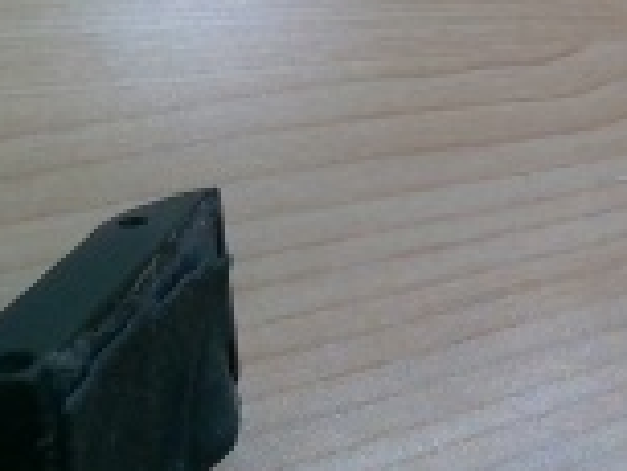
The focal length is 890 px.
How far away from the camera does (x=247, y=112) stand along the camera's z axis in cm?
15.3

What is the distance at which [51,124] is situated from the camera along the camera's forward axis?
14.5cm

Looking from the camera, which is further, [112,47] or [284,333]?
[112,47]

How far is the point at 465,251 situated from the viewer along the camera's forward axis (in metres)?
0.141

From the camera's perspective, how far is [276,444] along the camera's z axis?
11.8 centimetres

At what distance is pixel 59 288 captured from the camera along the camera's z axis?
0.258ft

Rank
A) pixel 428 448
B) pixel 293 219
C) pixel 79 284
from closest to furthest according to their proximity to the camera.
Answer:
pixel 79 284 < pixel 428 448 < pixel 293 219

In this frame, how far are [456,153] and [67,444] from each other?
0.329 feet

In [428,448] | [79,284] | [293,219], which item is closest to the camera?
[79,284]

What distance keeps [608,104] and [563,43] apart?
1.8 cm

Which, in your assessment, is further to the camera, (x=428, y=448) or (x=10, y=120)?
(x=10, y=120)

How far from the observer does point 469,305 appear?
0.134 metres

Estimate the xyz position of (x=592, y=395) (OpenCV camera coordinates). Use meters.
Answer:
(0.041, 0.024, 0.127)

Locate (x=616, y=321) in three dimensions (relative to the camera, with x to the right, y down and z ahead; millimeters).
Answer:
(48, 14, 136)

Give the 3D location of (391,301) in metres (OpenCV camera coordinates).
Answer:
(0.012, 0.010, 0.133)

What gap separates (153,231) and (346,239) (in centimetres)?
5.5

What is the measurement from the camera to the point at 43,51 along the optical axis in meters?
0.155

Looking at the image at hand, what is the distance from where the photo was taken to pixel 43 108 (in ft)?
0.483

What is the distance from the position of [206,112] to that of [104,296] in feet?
0.261

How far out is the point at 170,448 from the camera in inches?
3.38

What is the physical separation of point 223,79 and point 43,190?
0.036 meters

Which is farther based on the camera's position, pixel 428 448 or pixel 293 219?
pixel 293 219

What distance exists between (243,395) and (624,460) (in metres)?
0.054
